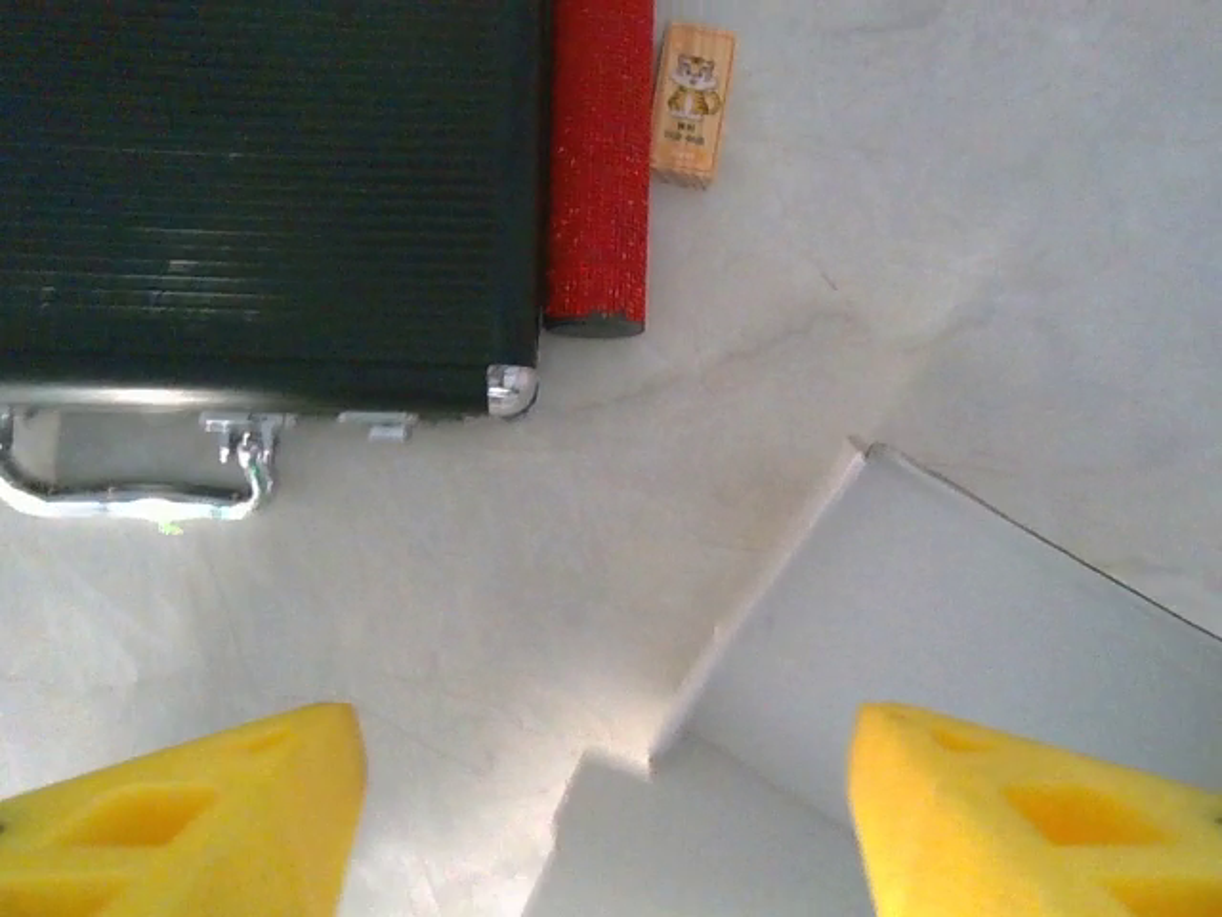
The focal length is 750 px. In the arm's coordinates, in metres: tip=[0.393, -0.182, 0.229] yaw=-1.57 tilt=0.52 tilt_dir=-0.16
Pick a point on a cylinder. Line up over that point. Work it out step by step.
Cylinder: pixel (598, 163)
Going straight down, the gripper lands at: (556, 579)
Offset right in the image ≈ 0.015 m
Offset up in the image ≈ 0.152 m
Image right, in the arm's axes = (cos(yaw), sin(yaw)) = (cos(-1.57), sin(-1.57)) = (0.001, -1.000)
Image up, in the arm's axes = (-sin(yaw), cos(yaw)) = (1.000, 0.001)
Move = offset right * image right + offset up * image up = 0.015 * (0.001, -1.000) + 0.152 * (1.000, 0.001) = (0.152, -0.015) m
Goal = tip + move = (0.393, -0.182) + (0.152, -0.015) = (0.545, -0.197) m
Distance to move = sqrt(0.152^2 + (-0.015)^2) = 0.153 m
Lined up already (within 0.02 m)? 0.153 >= 0.02, so no
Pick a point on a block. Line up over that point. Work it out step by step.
Block: pixel (692, 102)
Going straight down, the gripper lands at: (556, 579)
Offset right in the image ≈ 0.054 m
Offset up in the image ≈ 0.188 m
Image right, in the arm's axes = (cos(yaw), sin(yaw)) = (cos(-1.57), sin(-1.57)) = (0.001, -1.000)
Image up, in the arm's axes = (-sin(yaw), cos(yaw)) = (1.000, 0.001)
Move = offset right * image right + offset up * image up = 0.054 * (0.001, -1.000) + 0.188 * (1.000, 0.001) = (0.188, -0.054) m
Goal = tip + move = (0.393, -0.182) + (0.188, -0.054) = (0.581, -0.236) m
Distance to move = sqrt(0.188^2 + (-0.054)^2) = 0.196 m
Lined up already (within 0.02 m)? 0.196 >= 0.02, so no
